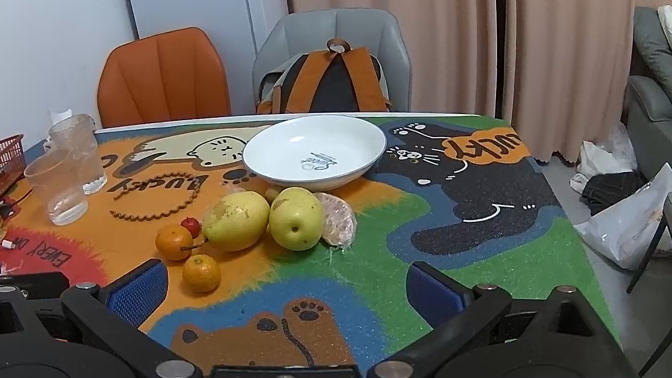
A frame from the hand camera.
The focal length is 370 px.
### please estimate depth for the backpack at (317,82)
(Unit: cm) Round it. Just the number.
96

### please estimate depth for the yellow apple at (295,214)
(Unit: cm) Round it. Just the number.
37

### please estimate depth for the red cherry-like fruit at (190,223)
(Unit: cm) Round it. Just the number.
44

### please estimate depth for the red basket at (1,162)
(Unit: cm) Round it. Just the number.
70

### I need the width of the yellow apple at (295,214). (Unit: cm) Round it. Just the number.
6

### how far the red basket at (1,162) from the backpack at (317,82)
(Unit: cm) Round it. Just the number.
84

